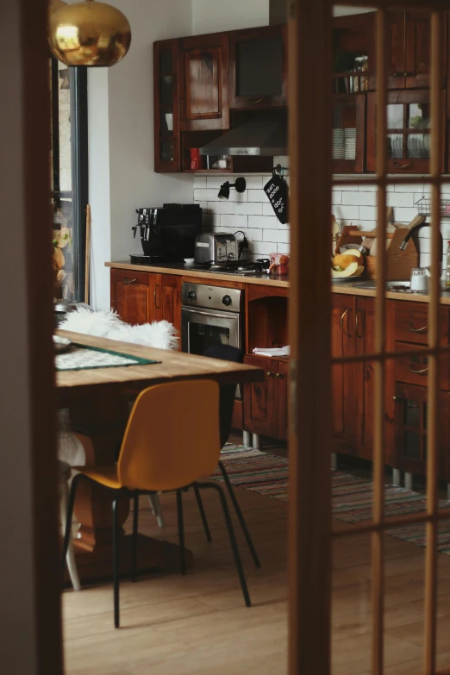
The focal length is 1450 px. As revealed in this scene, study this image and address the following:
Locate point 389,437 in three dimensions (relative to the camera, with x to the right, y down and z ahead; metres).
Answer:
(0.84, 0.51, 7.47)

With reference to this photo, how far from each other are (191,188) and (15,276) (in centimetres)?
786

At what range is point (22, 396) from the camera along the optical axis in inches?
123

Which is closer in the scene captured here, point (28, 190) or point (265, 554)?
point (28, 190)

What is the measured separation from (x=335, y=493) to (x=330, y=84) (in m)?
4.12

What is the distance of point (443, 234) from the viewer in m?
8.21

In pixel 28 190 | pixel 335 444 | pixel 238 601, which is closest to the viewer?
pixel 28 190

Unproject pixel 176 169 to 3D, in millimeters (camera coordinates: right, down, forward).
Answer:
(-345, -1190, 10287)

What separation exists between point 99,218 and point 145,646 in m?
6.04

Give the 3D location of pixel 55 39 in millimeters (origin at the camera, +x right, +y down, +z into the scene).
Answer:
(-668, -1176, 5728)

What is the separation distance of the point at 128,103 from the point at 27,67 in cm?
747

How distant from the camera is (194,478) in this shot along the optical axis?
5225 mm

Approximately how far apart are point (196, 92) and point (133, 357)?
4095 mm

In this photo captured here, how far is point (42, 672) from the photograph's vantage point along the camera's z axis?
3.16 metres

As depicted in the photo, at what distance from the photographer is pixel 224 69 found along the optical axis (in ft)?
31.2

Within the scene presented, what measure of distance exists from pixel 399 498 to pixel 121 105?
5.06 meters

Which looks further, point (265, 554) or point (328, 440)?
point (265, 554)

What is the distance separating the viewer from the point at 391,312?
23.0 feet

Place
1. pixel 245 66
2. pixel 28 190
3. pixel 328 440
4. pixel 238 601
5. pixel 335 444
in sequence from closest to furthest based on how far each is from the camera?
pixel 28 190 → pixel 328 440 → pixel 238 601 → pixel 335 444 → pixel 245 66

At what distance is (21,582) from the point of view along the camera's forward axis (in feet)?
10.6

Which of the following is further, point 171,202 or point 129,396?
point 171,202

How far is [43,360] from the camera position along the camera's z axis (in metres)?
3.09

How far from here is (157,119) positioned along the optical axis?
10461mm
